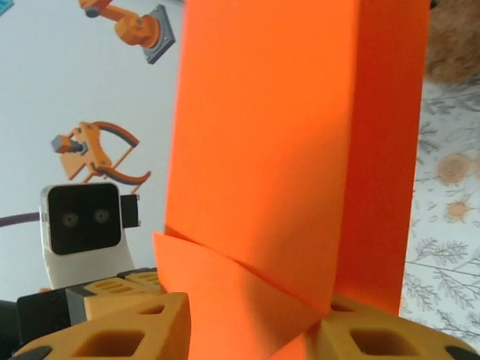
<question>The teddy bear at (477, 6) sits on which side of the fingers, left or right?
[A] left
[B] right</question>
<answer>B</answer>
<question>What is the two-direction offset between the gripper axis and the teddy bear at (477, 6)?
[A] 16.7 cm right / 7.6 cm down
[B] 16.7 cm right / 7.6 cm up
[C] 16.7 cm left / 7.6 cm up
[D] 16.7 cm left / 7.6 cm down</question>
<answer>B</answer>
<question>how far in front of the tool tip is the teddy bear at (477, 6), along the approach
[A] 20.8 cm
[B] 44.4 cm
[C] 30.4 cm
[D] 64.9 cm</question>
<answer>A</answer>
